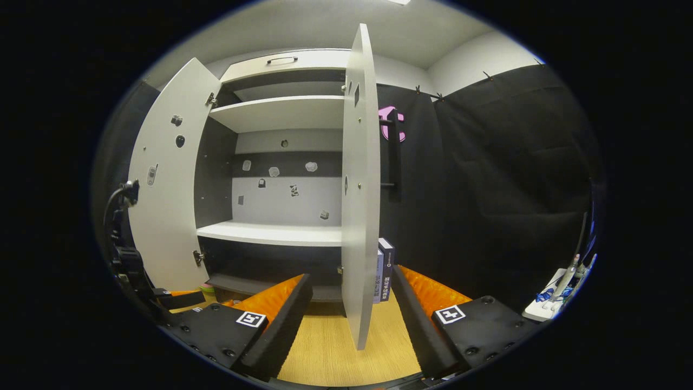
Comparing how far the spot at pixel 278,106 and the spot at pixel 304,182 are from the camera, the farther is the spot at pixel 304,182.
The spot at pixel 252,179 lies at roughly twenty-six inches from the camera.
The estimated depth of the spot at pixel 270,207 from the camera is twenty-seven inches.
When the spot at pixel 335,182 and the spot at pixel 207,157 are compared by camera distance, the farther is the spot at pixel 335,182.
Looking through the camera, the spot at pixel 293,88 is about twenty-two inches away.
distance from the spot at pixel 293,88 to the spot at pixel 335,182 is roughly twenty inches
